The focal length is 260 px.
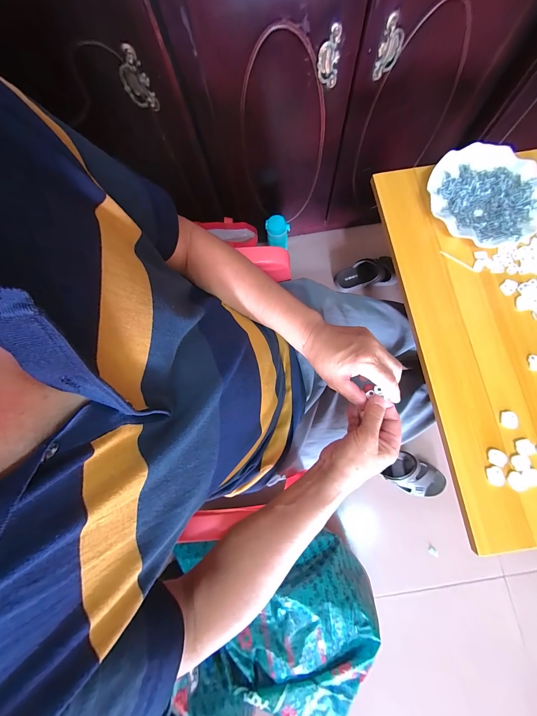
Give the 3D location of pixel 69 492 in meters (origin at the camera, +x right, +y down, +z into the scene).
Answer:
(-0.121, 0.082, 0.168)

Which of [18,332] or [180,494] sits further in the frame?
[180,494]

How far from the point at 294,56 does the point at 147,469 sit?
68.2 cm

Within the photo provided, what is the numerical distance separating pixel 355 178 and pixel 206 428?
0.79m

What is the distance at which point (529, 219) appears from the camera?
390 mm

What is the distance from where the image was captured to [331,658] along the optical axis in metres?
0.52

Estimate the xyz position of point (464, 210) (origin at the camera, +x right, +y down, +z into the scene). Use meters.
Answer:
(0.321, -0.241, 0.404)

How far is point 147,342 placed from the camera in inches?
8.35

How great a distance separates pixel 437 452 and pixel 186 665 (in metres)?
0.86

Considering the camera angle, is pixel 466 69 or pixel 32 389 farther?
pixel 466 69

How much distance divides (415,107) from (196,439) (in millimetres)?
807

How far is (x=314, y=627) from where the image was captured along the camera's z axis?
1.676ft

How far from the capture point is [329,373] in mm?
337

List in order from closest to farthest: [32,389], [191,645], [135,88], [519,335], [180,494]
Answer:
[32,389], [180,494], [191,645], [519,335], [135,88]

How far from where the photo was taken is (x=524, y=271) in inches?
15.41

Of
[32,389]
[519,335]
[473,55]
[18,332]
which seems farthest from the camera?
[473,55]

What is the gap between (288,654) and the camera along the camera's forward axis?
1.676ft

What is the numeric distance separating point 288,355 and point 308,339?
0.308 feet

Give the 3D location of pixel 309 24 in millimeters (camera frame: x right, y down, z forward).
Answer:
(70, -554, 414)

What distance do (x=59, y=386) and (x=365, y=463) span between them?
298 mm

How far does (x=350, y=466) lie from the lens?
0.30 metres

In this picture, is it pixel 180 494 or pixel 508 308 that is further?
pixel 508 308

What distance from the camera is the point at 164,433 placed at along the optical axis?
0.745ft
